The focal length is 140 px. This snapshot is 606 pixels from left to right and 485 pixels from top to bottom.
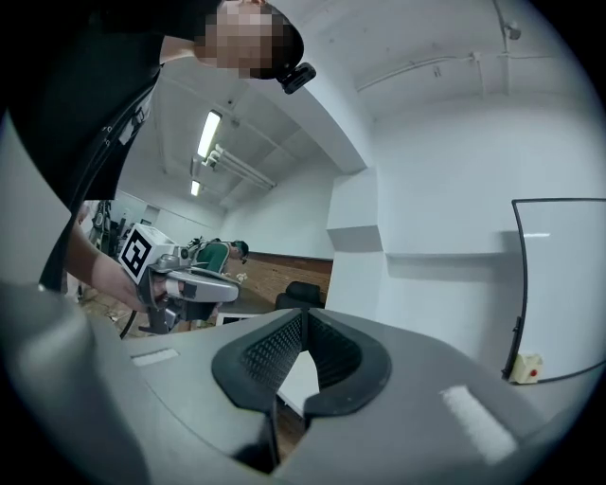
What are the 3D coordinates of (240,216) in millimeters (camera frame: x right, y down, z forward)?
(-1770, -632, 3785)

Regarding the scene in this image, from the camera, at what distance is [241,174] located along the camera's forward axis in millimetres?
2521

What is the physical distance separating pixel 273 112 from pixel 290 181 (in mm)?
1125

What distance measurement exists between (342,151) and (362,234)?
0.637 meters

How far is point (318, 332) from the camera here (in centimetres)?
9.1

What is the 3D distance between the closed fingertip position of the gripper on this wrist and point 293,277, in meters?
1.683

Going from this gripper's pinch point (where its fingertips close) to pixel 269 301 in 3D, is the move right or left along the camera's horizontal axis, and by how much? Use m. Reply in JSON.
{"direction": "left", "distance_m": 0.477}

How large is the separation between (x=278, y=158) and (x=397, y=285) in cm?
263.0

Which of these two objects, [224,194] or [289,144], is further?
[224,194]

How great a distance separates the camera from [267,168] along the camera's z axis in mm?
2702

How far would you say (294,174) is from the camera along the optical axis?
2.355m

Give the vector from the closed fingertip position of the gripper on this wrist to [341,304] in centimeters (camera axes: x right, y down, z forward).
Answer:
(28.0, 42.9, 87.0)

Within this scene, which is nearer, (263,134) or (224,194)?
(263,134)

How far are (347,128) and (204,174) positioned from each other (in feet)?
12.574

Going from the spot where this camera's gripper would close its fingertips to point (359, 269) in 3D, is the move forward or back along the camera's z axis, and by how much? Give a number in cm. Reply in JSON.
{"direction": "forward", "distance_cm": 87.2}

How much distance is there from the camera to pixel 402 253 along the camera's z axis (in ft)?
2.686

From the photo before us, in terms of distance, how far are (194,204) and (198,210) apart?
0.267 meters

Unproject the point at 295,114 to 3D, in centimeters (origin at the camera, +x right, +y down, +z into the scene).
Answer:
(-5.2, -78.7, 73.0)

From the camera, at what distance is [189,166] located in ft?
9.532

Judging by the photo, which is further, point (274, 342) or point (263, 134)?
point (263, 134)

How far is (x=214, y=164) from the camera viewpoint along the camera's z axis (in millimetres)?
2490

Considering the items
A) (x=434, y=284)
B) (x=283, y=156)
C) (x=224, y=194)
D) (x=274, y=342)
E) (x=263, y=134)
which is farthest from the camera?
(x=224, y=194)

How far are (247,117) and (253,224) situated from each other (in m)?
1.951

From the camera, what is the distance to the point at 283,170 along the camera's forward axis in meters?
2.697

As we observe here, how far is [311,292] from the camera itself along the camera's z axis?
1.308 metres

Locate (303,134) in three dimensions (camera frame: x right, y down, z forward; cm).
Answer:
(-1.0, -156.3, 184.6)

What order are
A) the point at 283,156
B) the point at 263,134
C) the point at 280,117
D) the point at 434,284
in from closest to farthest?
the point at 434,284, the point at 280,117, the point at 263,134, the point at 283,156
